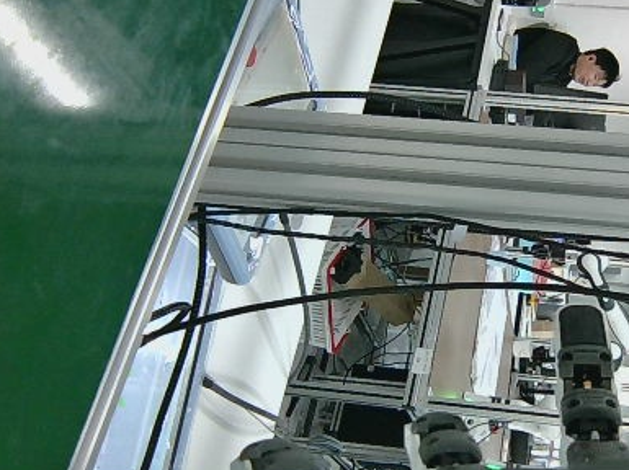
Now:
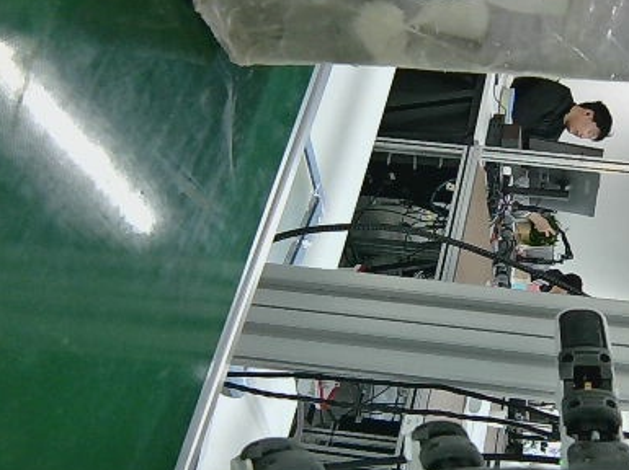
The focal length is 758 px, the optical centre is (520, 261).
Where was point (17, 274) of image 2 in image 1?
out of view
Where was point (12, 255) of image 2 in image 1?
out of view
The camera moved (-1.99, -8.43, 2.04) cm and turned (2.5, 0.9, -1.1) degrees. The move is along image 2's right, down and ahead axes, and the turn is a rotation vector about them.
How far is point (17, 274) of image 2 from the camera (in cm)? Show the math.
In image 1: out of view, so can't triangulate
Depth: about 17.7 cm
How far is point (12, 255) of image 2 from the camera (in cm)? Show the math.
In image 1: out of view, so can't triangulate
Depth: about 17.3 cm
